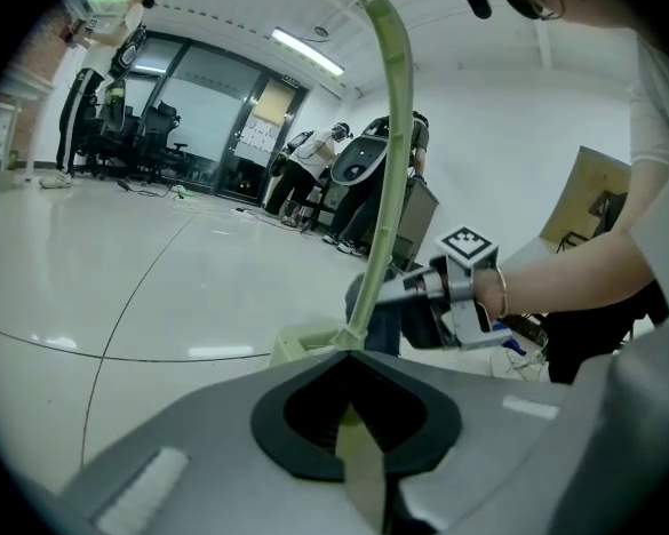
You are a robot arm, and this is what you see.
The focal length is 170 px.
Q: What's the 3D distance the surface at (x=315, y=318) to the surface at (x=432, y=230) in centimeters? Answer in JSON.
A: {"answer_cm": 150.6}
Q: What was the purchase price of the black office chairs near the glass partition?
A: The photo does not reveal their price.
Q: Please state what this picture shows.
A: The picture shows a wide-angle view from a gripper-mounted camera in a bright room with a glossy tiled floor, where several people are present and a curved green object rises in front of the gripper.
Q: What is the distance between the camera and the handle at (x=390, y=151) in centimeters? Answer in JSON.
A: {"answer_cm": 10.6}
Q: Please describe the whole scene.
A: The scene is a bright indoor room with white walls, a shiny tiled floor, and a glass partition with dark frames, near which some office chairs stand. Several people are in the room, including two standing in the background and one at the right whose arm extends beside a device bearing a black-and-white square marker. In the foreground, the grey gripper is in front of a curved, pale green object.
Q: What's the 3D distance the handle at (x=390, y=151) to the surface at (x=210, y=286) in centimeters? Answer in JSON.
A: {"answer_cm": 38.1}
